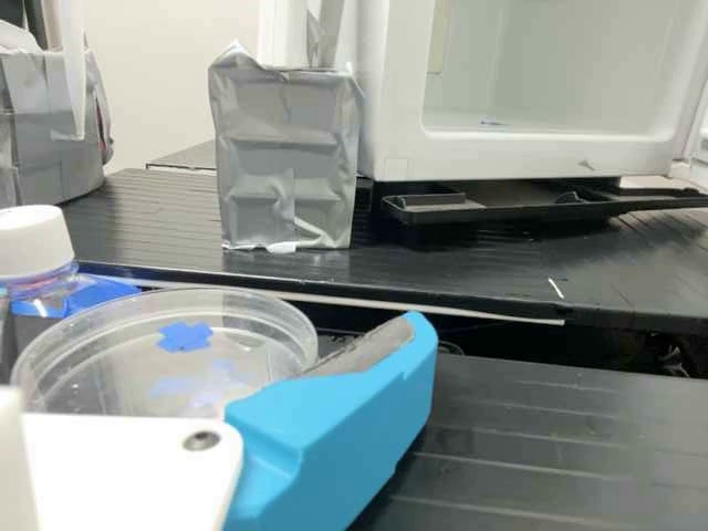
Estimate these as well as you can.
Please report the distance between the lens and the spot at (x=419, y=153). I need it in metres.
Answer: Approx. 0.349 m.
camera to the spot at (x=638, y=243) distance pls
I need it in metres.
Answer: Approx. 0.369 m.
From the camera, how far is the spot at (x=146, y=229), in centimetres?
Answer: Approx. 35.6 cm.
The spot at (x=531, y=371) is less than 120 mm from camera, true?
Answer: No.
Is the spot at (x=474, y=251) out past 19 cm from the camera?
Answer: Yes.
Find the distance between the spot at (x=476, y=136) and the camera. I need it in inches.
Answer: Approx. 14.3 in.
